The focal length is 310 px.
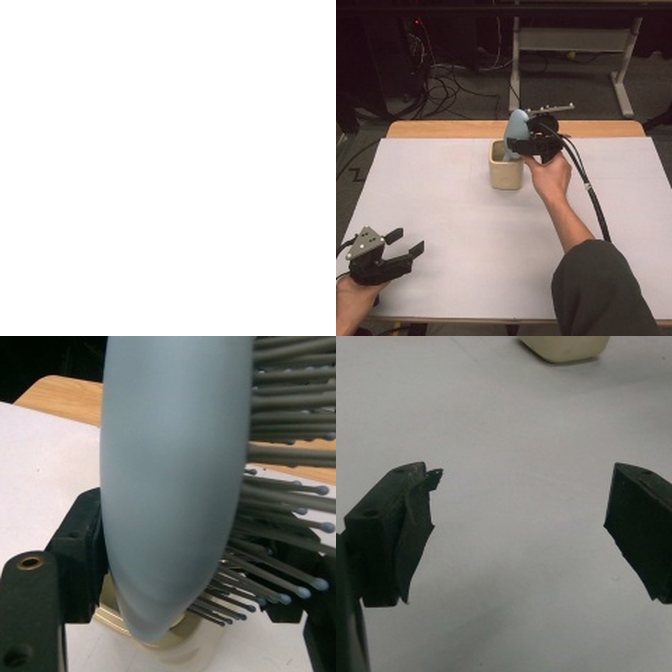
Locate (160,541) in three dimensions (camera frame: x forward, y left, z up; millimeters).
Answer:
(61, 2, -7)

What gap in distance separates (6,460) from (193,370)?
37.0 cm

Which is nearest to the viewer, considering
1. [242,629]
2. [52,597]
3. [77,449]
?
[52,597]

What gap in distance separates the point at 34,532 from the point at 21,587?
0.249 meters

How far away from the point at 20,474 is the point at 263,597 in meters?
0.328

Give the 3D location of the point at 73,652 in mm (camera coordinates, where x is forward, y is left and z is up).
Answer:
(221, 71, -111)

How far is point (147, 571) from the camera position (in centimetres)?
6.8

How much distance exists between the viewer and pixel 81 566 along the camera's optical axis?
75 millimetres

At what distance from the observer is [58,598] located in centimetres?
5.9

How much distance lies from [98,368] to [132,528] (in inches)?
58.46

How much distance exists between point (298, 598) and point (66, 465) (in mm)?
303

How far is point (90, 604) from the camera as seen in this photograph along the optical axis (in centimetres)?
7.7

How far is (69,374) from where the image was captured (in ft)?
4.511

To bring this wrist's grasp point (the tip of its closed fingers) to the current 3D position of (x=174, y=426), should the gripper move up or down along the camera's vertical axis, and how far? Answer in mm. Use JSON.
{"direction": "up", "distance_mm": 19}

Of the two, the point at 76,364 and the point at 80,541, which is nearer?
the point at 80,541

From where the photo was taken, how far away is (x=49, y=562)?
7.0cm

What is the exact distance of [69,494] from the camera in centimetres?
31.0

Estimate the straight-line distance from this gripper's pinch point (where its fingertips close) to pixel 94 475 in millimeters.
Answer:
225

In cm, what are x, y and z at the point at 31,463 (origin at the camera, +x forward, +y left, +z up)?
(34.6, 16.0, 4.7)

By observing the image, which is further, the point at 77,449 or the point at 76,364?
the point at 76,364

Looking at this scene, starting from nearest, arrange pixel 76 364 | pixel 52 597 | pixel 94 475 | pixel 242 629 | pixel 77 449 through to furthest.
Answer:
1. pixel 52 597
2. pixel 242 629
3. pixel 94 475
4. pixel 77 449
5. pixel 76 364

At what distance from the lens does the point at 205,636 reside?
216 millimetres

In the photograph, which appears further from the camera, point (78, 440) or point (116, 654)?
point (78, 440)

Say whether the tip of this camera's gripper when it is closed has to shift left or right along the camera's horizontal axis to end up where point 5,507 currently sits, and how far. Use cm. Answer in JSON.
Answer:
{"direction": "left", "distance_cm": 17.6}

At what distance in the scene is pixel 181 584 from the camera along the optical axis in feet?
0.227

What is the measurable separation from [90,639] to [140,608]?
0.171 metres

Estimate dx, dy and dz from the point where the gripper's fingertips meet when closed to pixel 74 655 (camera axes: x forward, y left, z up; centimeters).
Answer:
(10.7, 7.0, -10.6)
